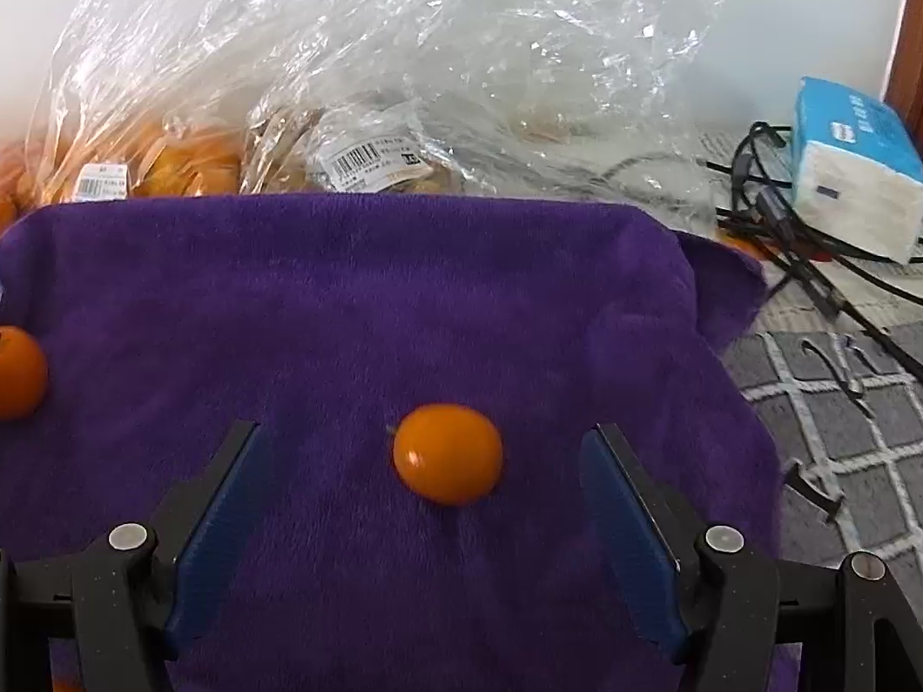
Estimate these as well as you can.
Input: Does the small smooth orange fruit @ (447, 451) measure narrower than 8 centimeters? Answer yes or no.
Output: Yes
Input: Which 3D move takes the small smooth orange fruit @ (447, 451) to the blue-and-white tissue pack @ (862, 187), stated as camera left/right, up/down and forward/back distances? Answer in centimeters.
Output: Right: 24.0 centimeters, up: 10.5 centimeters, forward: 7.5 centimeters
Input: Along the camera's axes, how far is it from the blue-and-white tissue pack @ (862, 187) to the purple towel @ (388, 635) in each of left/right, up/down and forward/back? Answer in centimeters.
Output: Left: 25.7 centimeters, down: 15.9 centimeters, back: 9.3 centimeters
